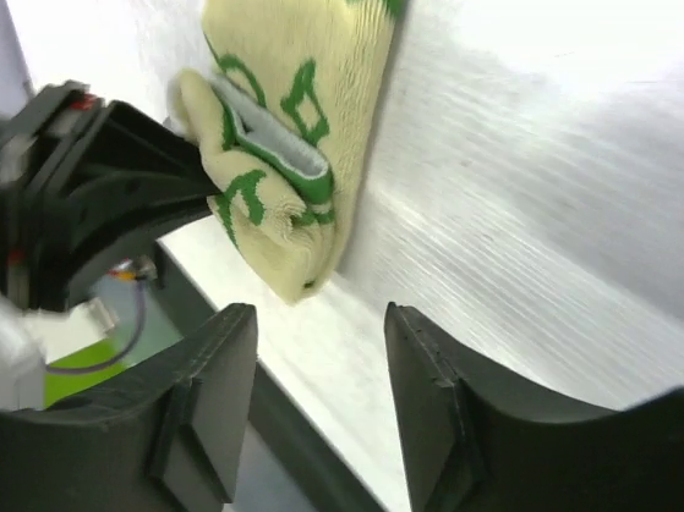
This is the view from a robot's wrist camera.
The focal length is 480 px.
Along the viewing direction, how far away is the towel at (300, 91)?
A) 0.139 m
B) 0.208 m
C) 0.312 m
B
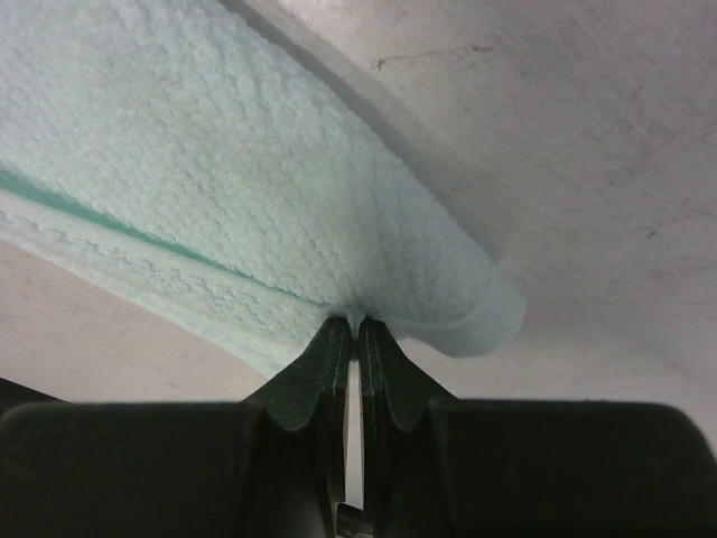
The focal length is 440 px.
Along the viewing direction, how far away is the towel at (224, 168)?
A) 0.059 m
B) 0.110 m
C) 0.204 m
B
